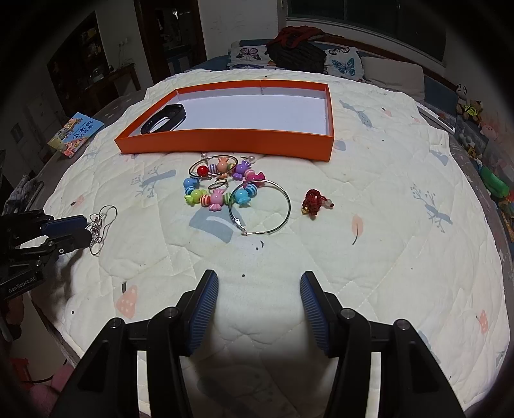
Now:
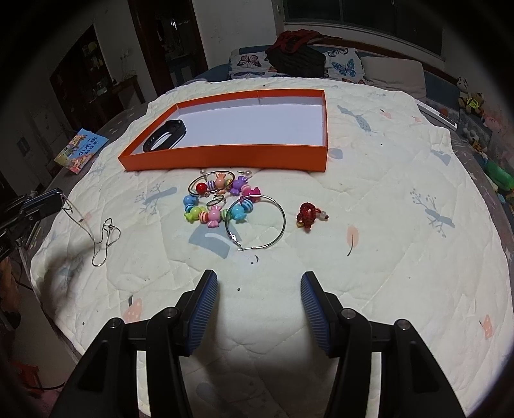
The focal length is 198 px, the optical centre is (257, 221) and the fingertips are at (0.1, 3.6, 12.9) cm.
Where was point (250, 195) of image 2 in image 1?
[254, 180]
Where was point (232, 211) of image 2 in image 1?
[235, 195]
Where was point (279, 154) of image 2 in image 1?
[284, 140]
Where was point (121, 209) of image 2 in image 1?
[116, 192]
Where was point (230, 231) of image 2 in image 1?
[233, 215]
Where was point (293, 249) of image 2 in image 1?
[298, 235]
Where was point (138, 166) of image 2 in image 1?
[135, 149]
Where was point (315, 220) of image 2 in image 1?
[321, 208]
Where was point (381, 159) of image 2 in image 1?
[382, 154]
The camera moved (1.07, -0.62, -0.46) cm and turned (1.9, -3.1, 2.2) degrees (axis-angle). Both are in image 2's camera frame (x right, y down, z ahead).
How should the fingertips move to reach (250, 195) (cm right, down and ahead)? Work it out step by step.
In image 1: (254, 180)
Lens distortion: too large to triangulate
Estimated depth ≈ 16.3 cm
Right of the camera = (x - centre x) · depth / focal length = (250 - 257) · 16.3 / 198 = -0.6 cm
Down from the camera = (y - centre y) · depth / focal length = (195 - 221) · 16.3 / 198 = -2.1 cm
Offset = (right, down, depth) - fingertips = (-0.6, -2.1, 16.3) - (0.1, 3.6, 12.9) = (-0.7, -5.7, 3.4) cm
Is that point where the fingertips would close? no
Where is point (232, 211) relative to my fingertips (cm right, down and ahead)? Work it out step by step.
In image 1: (235, 195)
Lens distortion: small
Without the rotation = (235, 195) rotated by (-1.9, 3.1, -2.2) degrees = (245, 202)
Shift in x = 245 - 232 = 13 px
Pixels from centre = 245 - 257 = -12 px
Depth = (focal length · move right - pixels from centre · move ahead) / shift = (198 · 1.07 - (-12) · (-0.46)) / 13 = (211.86 - 5.52) / 13 = 206.34 / 13 = 15.9 cm
Right of the camera = (x - centre x) · depth / focal length = (232 - 257) · 15.9 / 198 = -2.0 cm
Down from the camera = (y - centre y) · depth / focal length = (211 - 221) · 15.9 / 198 = -0.8 cm
Offset = (right, down, depth) - fingertips = (-2.0, -0.8, 15.9) - (0.1, 3.6, 12.9) = (-2.1, -4.4, 3.0) cm
Is that point where the fingertips would close? no
